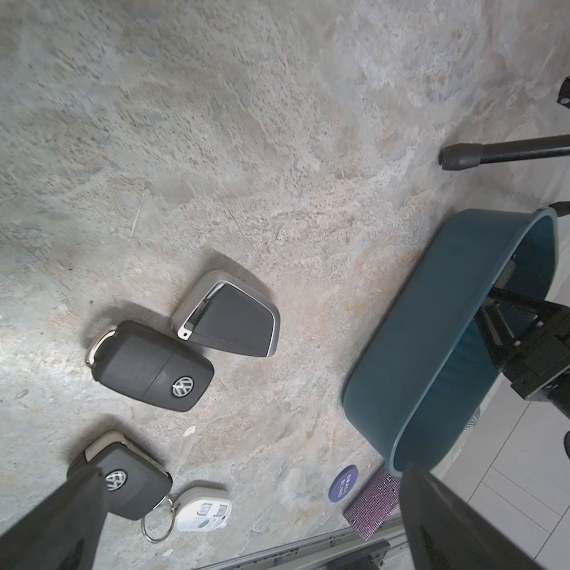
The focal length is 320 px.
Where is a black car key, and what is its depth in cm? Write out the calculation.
Location: (139, 361)
Edge pixels: (93, 343), (206, 389)
Size in the image = √((206 − 93)² + (389 − 343)²) = 122 px
True size ≈ 6.4 cm
Distance = focal length × true size / size in the image = 320 × 6.4 / 122 = 16.8 cm
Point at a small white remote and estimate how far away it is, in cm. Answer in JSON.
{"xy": [202, 505], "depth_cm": 23.0}
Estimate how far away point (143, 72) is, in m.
0.127
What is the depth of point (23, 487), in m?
0.161
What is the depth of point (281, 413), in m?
0.262
